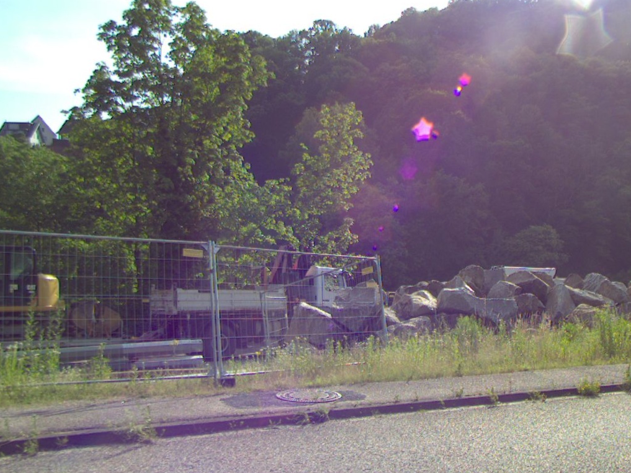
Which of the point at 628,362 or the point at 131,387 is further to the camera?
the point at 628,362

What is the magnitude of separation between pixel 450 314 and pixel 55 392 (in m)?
8.87

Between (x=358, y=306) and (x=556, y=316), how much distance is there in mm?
5404

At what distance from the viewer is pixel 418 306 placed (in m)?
13.5

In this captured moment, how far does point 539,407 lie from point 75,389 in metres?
5.47

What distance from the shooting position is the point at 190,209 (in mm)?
26847

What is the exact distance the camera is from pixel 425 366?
9109 mm

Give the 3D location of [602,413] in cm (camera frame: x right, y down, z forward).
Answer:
(333, 198, 681)

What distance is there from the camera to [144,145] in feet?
99.7

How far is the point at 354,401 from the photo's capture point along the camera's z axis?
6772 millimetres

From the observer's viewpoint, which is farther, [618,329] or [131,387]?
[618,329]

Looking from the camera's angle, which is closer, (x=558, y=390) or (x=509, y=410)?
(x=509, y=410)

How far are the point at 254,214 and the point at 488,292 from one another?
18.1 meters

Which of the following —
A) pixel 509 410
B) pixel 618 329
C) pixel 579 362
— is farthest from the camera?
pixel 618 329

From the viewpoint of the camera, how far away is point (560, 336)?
484 inches

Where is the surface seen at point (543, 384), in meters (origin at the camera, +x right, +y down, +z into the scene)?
(3.12, 1.94, 8.07)

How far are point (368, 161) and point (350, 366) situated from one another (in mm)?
23833

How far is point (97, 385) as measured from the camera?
7636 mm

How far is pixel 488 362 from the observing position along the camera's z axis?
9986 mm

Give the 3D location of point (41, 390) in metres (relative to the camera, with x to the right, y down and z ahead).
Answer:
(-3.19, 1.74, 7.23)

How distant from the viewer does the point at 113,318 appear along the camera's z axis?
18501 millimetres

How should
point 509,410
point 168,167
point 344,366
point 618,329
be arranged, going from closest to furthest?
point 509,410 → point 344,366 → point 618,329 → point 168,167

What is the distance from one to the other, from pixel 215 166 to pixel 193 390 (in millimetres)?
19903
